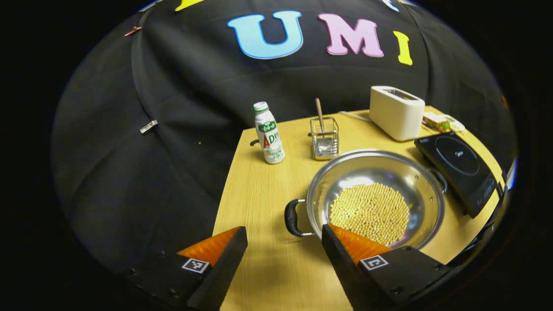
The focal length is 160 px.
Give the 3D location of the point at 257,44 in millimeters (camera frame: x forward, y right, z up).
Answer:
(507, -89, 537)

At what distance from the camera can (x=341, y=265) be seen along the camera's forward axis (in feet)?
0.24

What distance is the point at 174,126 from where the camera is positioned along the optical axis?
611 mm

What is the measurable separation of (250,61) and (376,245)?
74.1 centimetres

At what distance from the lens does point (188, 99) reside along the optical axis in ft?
1.92

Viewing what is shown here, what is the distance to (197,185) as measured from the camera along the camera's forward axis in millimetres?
696

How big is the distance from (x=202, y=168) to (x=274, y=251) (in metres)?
0.62

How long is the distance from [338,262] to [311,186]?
18.7 cm

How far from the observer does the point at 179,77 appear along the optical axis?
0.51 meters

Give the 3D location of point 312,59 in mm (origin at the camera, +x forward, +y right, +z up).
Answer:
(587, 157, 504)

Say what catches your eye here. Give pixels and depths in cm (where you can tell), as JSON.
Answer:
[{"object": "steel pot", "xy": [411, 181], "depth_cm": 24.9}, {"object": "white bottle", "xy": [268, 134], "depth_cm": 39.7}, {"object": "white toaster", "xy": [396, 111], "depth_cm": 37.6}, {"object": "black induction cooktop", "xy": [457, 167]}, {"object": "stick", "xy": [320, 110], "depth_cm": 44.3}, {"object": "wooden table", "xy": [257, 198], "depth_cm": 36.4}]

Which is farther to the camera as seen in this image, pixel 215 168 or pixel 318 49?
pixel 215 168

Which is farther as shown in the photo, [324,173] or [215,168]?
[215,168]

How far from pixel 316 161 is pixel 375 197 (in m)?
0.21

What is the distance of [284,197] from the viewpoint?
0.35m

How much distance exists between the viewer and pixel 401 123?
0.38 m

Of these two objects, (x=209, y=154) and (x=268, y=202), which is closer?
(x=268, y=202)

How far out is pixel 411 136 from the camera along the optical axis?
0.39 metres
